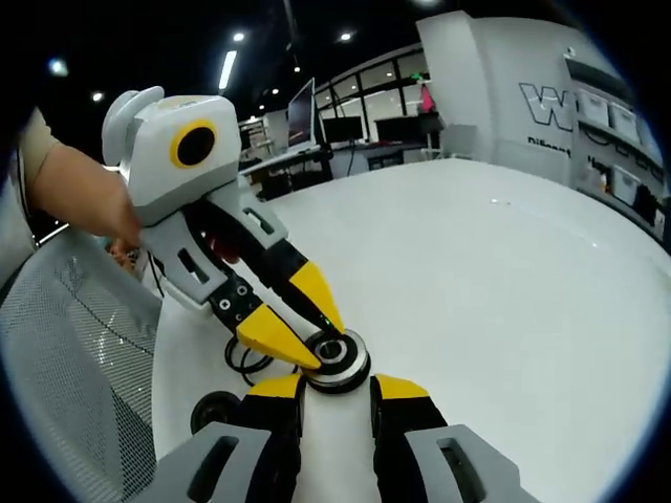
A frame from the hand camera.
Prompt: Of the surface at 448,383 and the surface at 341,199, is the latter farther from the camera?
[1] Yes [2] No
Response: 1

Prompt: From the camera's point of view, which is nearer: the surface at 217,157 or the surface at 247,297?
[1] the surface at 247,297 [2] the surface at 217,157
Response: 2

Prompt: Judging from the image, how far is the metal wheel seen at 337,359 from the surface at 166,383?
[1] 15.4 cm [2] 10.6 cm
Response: 1

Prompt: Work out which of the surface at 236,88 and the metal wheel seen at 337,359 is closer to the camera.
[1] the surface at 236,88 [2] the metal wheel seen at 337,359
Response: 2

